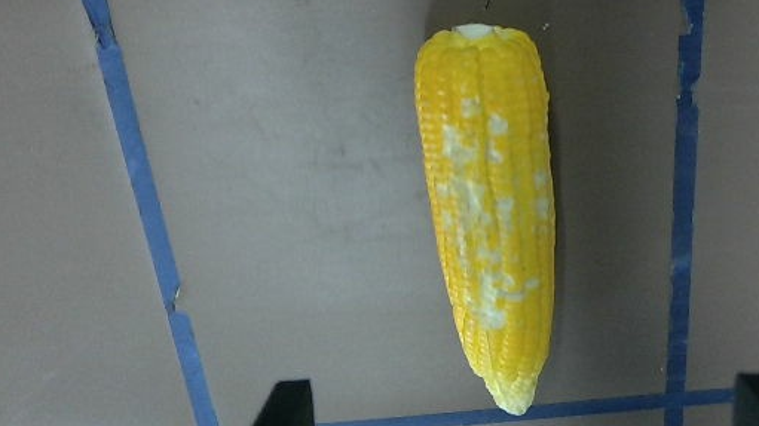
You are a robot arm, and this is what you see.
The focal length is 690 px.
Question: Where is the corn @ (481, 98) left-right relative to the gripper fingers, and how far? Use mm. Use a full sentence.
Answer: To be in line with the corn @ (481, 98), the fingertips should slide 7mm left.

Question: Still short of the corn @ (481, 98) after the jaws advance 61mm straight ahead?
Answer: yes

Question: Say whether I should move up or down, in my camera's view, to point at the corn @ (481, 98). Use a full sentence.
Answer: Pointing the TCP at the corn @ (481, 98) means moving it in the image up.

